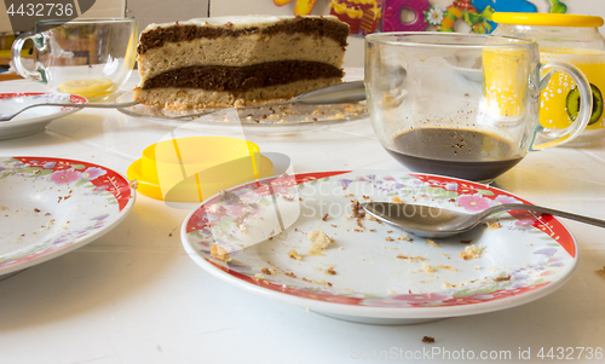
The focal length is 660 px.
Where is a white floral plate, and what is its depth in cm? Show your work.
Position in the image: (378, 250)
Opposite edges: (182, 232), (577, 261)
Size in the image = sqrt((577 - 182)**2 + (261 - 232)**2) = 396 px
Physical size ~ 17.2 cm
Depth = focal length * physical size / size in the image = 660 * 17.2 / 396 = 28.7 cm
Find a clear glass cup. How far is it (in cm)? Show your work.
Position in the image: (462, 100)
Opposite edges: (366, 86), (588, 117)
Size in the image = sqrt((588 - 366)**2 + (117 - 86)**2) = 224 px
Physical size ~ 12.3 cm
Depth = focal length * physical size / size in the image = 660 * 12.3 / 224 = 36.2 cm
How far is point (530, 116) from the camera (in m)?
0.36
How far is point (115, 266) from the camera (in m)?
0.29
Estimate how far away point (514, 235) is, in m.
0.29
